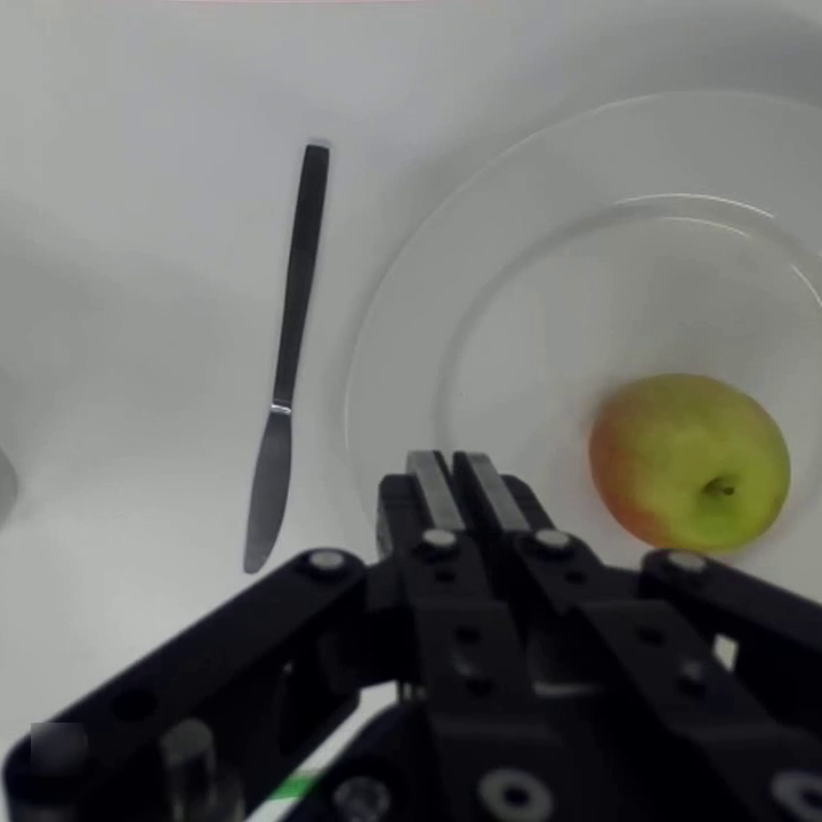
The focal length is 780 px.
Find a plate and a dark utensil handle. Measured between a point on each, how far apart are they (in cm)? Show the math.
Plate: pixel (704, 235), depth ~ 31.3 cm
Dark utensil handle: pixel (314, 158), depth ~ 32.0 cm
Difference in the image plane ~ 16.0 cm
Depth difference = 32.0 - 31.3 = 0.7 cm
Distance = sqrt(difference in the image plane**2 + depth difference**2) = sqrt(16.0**2 + 0.7**2) = 16.0 cm
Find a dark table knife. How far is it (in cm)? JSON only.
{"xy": [274, 458], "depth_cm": 36.7}
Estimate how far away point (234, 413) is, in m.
0.360
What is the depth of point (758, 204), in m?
0.304
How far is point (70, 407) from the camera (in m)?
0.364
